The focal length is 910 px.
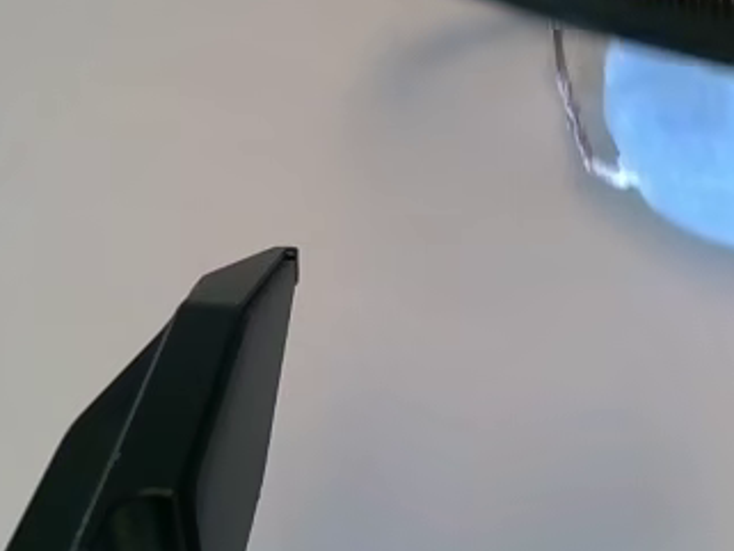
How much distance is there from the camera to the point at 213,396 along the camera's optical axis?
91 millimetres

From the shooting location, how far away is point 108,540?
0.078 metres

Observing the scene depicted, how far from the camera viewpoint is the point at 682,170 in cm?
24.3

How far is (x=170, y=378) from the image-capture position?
9.4 centimetres

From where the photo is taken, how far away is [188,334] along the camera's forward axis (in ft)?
0.328

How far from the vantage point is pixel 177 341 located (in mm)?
99

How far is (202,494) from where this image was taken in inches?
3.33

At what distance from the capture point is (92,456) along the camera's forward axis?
0.085 meters

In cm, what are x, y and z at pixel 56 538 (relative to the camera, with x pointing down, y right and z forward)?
(2.1, -2.5, 7.6)

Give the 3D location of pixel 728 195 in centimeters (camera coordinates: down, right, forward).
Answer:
(-2.2, 9.9, 23.9)

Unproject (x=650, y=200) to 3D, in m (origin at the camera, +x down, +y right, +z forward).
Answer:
(-0.021, 0.079, 0.246)

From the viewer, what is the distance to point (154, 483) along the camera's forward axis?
8.1 centimetres
